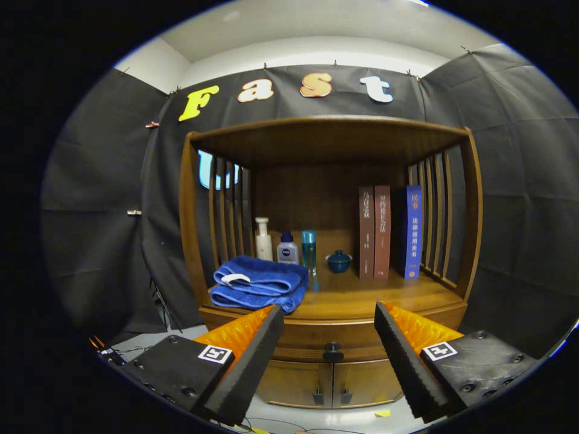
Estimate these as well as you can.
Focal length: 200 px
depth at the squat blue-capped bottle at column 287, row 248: 0.545 m
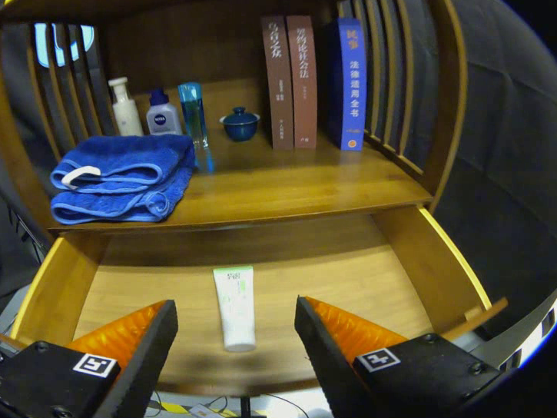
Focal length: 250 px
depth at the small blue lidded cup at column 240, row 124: 0.410 m
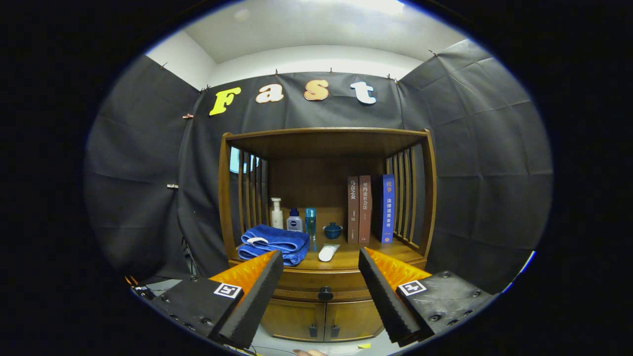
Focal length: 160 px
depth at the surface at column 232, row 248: 0.359 m
